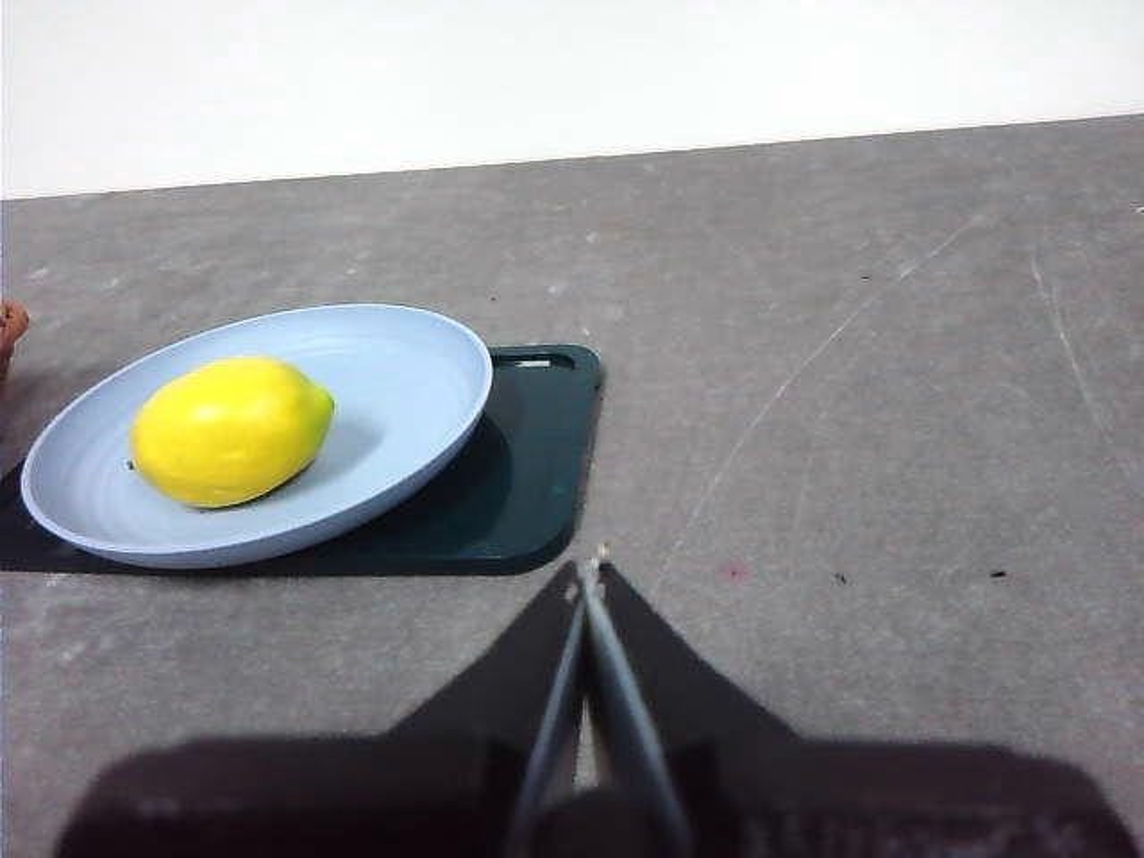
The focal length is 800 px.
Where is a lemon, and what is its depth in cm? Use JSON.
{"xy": [227, 429], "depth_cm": 31.0}
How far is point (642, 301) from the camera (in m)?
0.479
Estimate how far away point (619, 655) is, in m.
0.097
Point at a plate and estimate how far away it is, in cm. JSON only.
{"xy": [406, 374], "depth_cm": 40.2}
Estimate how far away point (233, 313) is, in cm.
51.8
